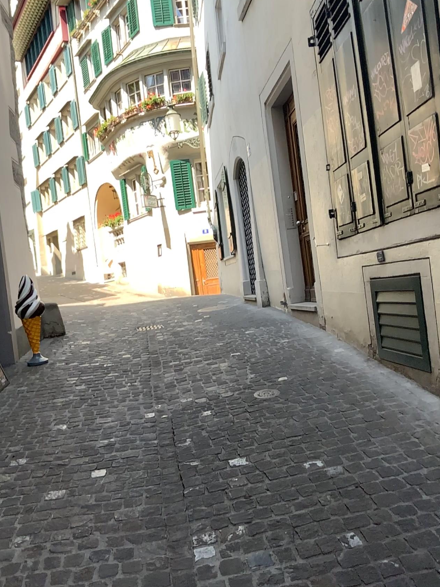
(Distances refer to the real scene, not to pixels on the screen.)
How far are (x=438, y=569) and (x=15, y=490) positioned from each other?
210 centimetres

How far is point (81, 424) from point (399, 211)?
2.57 meters

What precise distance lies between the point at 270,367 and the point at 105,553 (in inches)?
103

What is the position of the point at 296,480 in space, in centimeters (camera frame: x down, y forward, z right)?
(90, 271, 37)

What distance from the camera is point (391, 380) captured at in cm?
403

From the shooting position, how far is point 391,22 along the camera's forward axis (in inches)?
133

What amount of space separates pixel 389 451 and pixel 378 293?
5.34ft

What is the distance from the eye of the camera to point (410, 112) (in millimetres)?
3381

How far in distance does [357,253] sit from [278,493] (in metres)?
2.46

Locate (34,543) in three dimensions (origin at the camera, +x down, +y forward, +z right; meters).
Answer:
(1.08, 2.43, -0.81)

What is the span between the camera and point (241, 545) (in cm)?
225

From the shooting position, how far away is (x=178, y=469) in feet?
9.89

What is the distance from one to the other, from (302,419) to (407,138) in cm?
183

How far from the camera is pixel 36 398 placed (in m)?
4.59

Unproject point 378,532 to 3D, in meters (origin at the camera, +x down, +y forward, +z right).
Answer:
(0.94, 2.21, 0.62)

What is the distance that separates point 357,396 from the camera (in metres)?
3.76

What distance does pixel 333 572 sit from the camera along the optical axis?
201 centimetres

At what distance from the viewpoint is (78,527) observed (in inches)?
99.4
